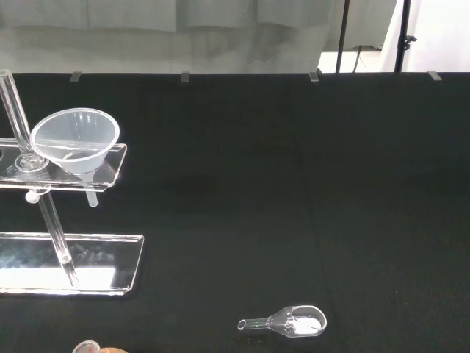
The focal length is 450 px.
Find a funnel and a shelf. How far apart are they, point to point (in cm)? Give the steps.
Funnel: at (74, 138), depth ~ 51.2 cm
Shelf: at (111, 170), depth ~ 49.9 cm
Difference across the image ~ 5.8 cm
Depth difference = 51.2 - 49.9 = 1.3 cm
Distance = sqrt(difference across the image**2 + depth difference**2) = sqrt(5.8**2 + 1.3**2) = 5.9 cm
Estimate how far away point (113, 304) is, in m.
0.569
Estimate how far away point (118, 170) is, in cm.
50.5
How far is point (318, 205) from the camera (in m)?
0.718
